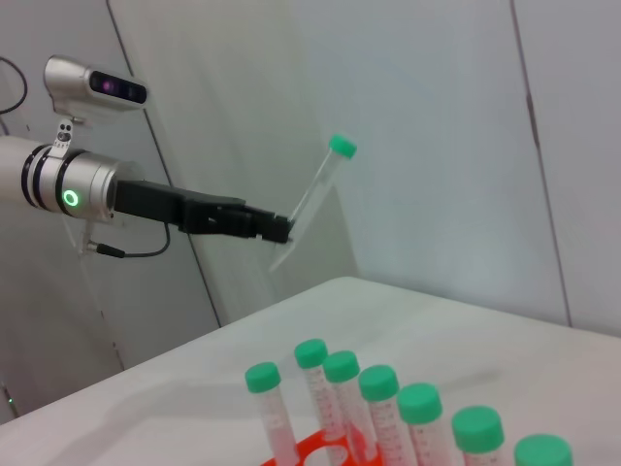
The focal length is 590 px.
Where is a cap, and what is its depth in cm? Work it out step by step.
Pixel: (477, 427)
Edge pixels: (455, 435), (501, 424)
Size in the image = sqrt((501 - 455)^2 + (435 - 424)^2) = 47 px
True size ≈ 2.0 cm
Depth = focal length * true size / size in the image = 590 * 2.0 / 47 = 25.1 cm
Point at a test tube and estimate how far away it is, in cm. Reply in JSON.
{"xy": [262, 376], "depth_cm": 35.5}
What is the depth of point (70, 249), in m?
1.690
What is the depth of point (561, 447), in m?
0.221
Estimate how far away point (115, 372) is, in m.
1.779
